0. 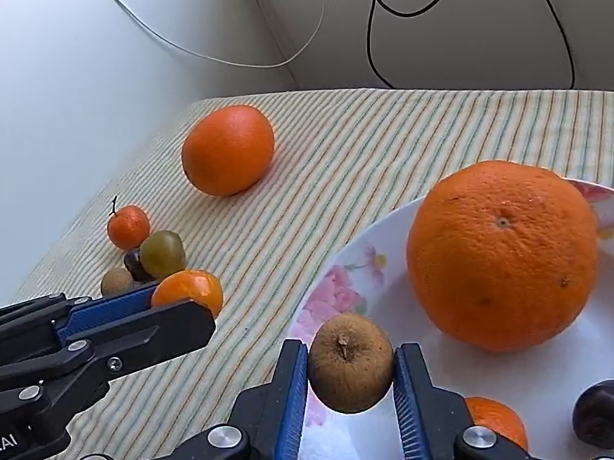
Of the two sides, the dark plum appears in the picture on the right.
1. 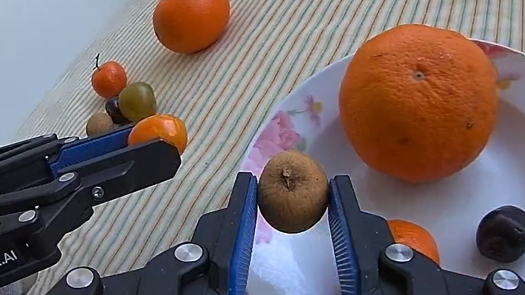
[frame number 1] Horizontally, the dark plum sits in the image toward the right.
